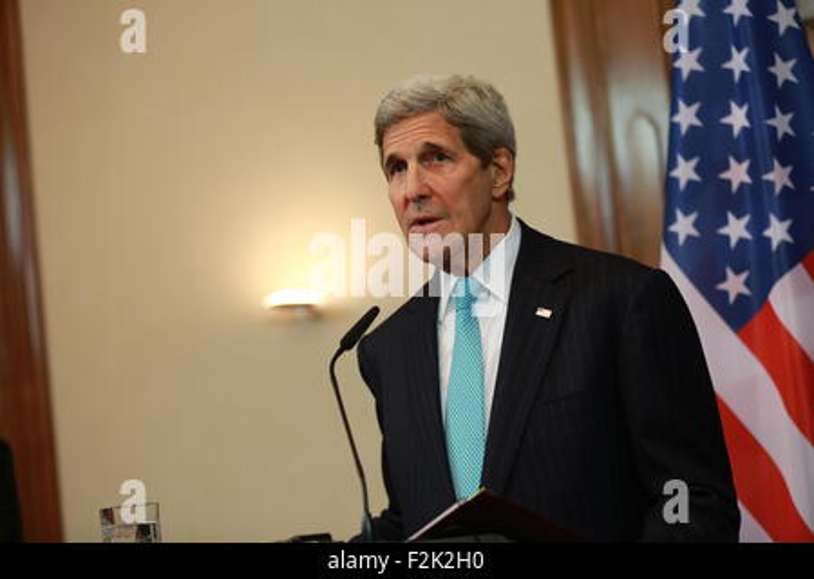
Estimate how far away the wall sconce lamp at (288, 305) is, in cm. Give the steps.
Edges: (263, 300), (321, 305)
Real span across the view ≈ 23.7 cm
Apparent span = √((321 − 263)² + (305 − 300)²) = 58 px
Focal length ≈ 1100 px
Distance from the camera = focal length × real span ÷ apparent span = 1100 × 23.7 ÷ 58 = 449.5 cm
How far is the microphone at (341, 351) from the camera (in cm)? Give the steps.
Edges: (373, 305), (364, 534)
Real span across the view ≈ 38.7 cm
Apparent span = √((373 − 364)² + (534 − 305)²) = 229 px
Distance from the camera = focal length × real span ÷ apparent span = 1100 × 38.7 ÷ 229 = 185.9 cm
